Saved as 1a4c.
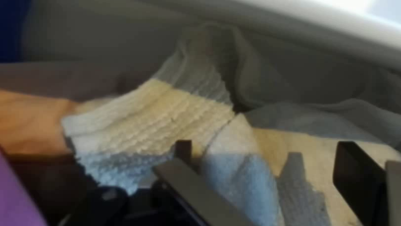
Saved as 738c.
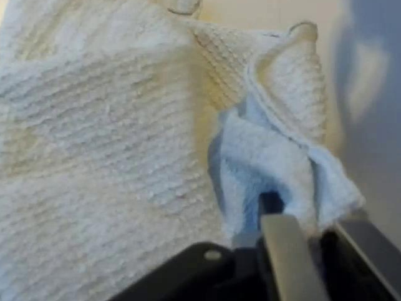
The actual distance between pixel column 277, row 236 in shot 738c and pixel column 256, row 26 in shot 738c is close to 18.0cm.
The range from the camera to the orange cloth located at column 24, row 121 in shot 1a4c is 18.3cm.
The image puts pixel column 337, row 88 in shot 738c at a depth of 28.5cm.
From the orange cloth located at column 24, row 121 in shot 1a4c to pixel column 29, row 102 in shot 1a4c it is 1.0cm.
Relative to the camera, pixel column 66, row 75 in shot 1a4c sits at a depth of 20.1cm.
